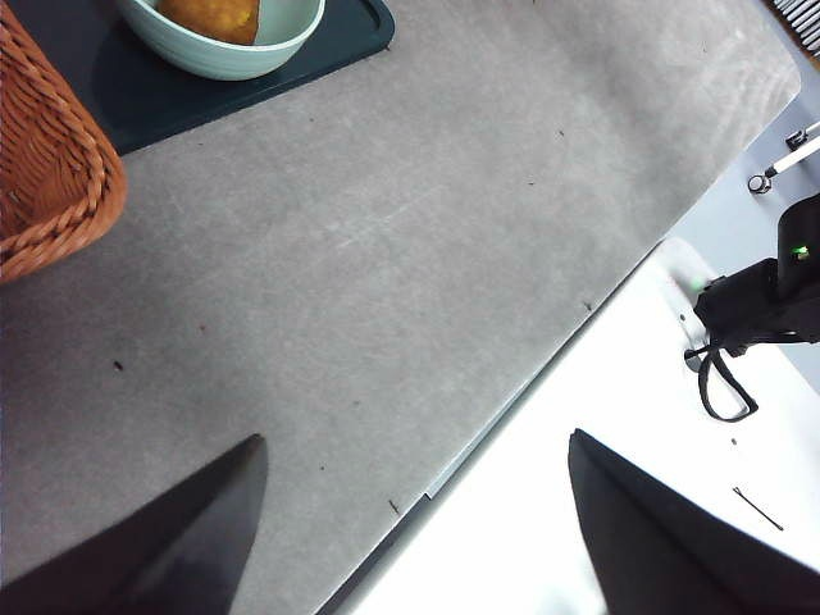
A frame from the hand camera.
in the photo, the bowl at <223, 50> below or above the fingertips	above
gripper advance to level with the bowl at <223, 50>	23.1 cm
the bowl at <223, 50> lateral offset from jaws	10.4 cm to the left
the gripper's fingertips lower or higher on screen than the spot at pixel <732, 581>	higher
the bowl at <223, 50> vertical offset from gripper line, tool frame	9.0 cm up
